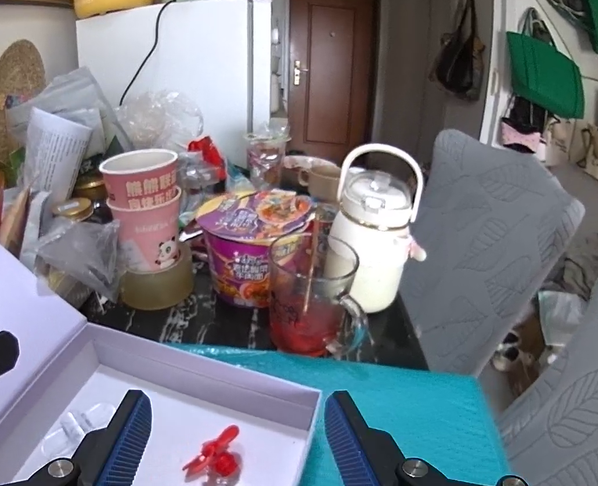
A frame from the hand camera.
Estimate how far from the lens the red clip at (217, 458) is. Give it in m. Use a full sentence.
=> Looking through the camera, the red clip at (217, 458) is about 0.22 m away.
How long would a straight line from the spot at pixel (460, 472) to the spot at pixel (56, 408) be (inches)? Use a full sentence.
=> The 3D distance between the spot at pixel (460, 472) and the spot at pixel (56, 408) comes to 14 in.
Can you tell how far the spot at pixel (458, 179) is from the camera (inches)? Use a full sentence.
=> The estimated depth of the spot at pixel (458, 179) from the camera is 28 in.
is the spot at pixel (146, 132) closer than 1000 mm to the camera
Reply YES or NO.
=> YES.
